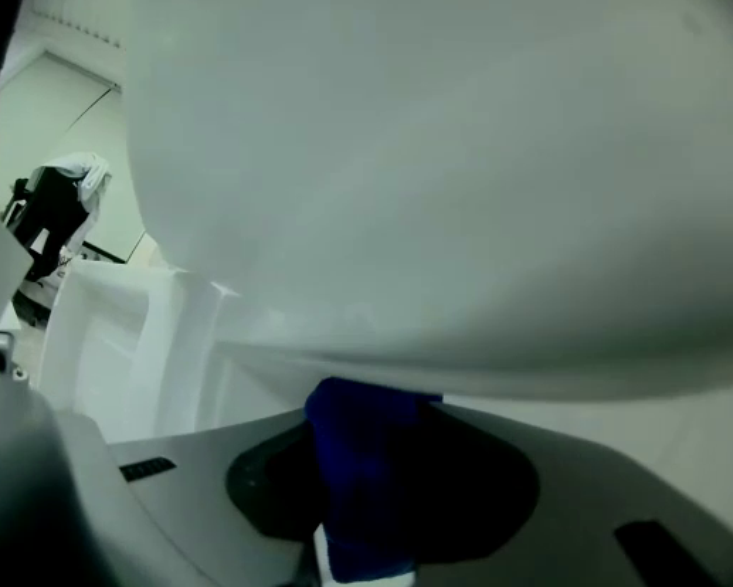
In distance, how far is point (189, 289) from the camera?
0.098m

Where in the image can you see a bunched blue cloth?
[365,488]

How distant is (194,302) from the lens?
0.098 m

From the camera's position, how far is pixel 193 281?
0.101 metres

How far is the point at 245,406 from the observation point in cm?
8.4

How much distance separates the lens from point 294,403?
0.097 metres

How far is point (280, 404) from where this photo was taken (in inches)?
3.67

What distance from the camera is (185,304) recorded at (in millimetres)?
94
